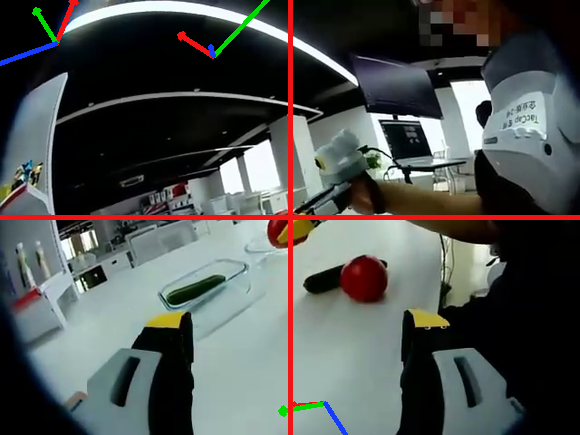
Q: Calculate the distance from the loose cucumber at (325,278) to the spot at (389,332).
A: 156 millimeters
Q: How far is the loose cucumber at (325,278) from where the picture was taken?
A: 330 millimeters
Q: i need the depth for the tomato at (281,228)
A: 296 millimeters
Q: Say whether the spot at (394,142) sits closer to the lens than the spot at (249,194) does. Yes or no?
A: Yes
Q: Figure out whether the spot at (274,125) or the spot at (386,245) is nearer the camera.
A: The spot at (386,245)
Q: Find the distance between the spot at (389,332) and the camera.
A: 195 millimeters
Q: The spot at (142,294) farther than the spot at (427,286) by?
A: 183 millimeters
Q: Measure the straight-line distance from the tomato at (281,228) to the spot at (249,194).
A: 2809 millimeters
